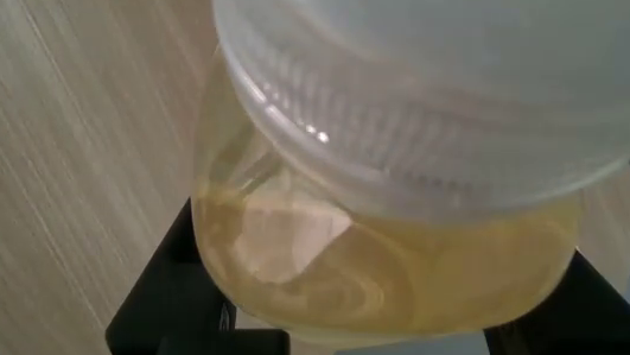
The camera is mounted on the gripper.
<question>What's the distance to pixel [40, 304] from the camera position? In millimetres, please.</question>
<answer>The camera is 314 millimetres from pixel [40, 304].</answer>
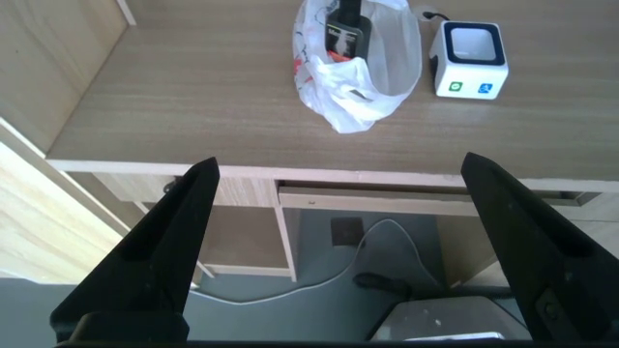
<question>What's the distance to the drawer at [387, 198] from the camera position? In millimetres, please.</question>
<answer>The camera is 528 millimetres from the drawer at [387, 198].</answer>
